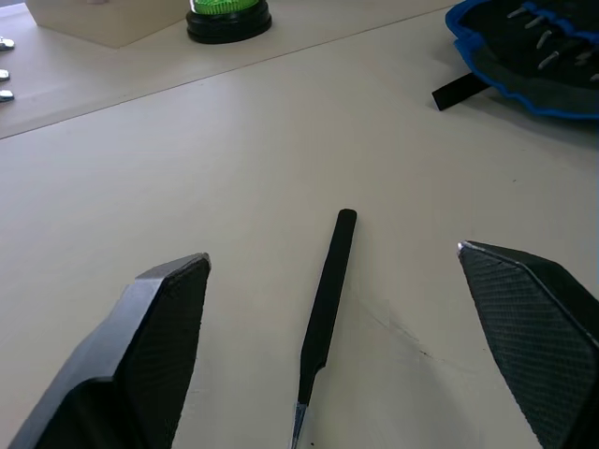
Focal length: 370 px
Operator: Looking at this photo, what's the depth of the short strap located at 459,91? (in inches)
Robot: 10
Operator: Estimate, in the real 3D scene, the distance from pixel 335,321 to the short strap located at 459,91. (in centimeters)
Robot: 19
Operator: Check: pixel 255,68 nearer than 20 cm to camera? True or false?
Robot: false
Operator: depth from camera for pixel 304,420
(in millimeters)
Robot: 127
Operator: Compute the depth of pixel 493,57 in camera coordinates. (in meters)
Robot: 0.25
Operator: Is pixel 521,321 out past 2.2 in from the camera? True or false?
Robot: true
